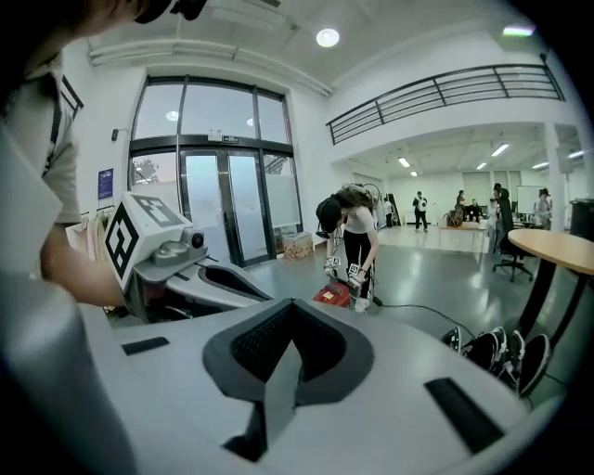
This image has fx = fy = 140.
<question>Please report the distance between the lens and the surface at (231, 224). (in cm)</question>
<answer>Approx. 272.4 centimetres.</answer>
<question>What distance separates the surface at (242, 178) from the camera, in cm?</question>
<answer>Approx. 279.2 centimetres.</answer>
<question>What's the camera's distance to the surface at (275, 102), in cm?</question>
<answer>Approx. 309.4 centimetres.</answer>
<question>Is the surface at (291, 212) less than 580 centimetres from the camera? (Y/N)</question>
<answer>Y.</answer>
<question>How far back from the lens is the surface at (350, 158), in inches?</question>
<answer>Approx. 141.7 inches.</answer>
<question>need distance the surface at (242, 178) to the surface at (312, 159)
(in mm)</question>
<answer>Approx. 1906 millimetres.</answer>
